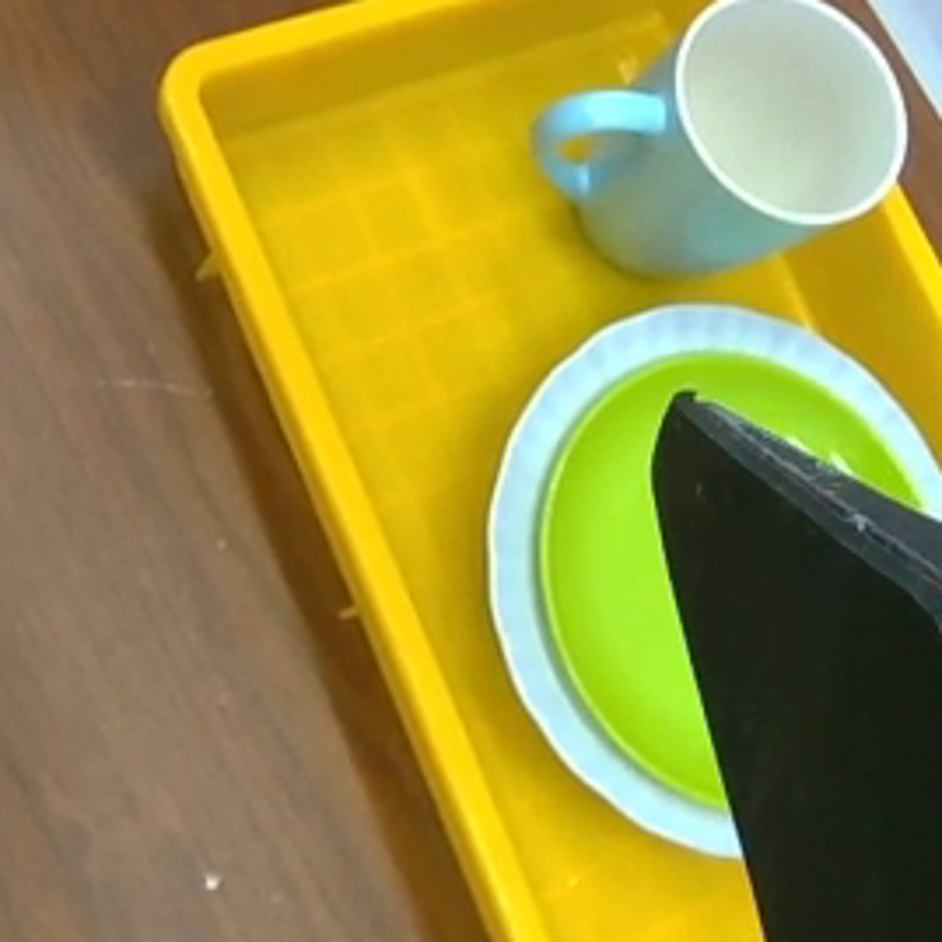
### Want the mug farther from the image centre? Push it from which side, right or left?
Left

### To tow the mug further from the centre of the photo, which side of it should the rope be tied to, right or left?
Right

